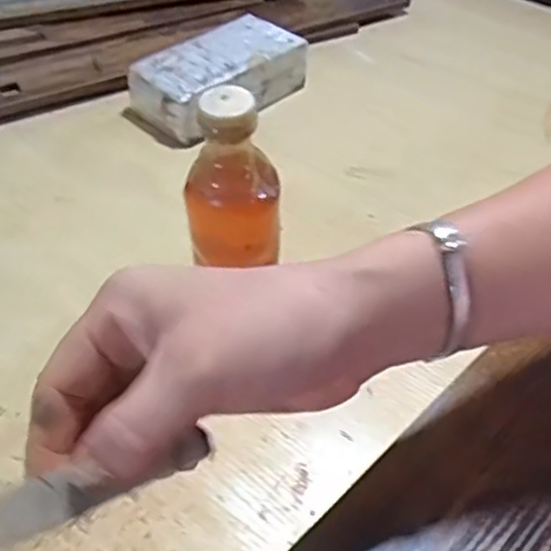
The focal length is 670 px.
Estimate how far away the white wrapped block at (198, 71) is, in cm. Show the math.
Opposite edges: (139, 118), (299, 36)
Actual span ≈ 21.4 cm
Span in the image = sqrt((299 - 139)^2 + (118 - 36)^2) = 180 px
Depth = focal length * actual span / span in the image = 670 * 21.4 / 180 = 79.7 cm
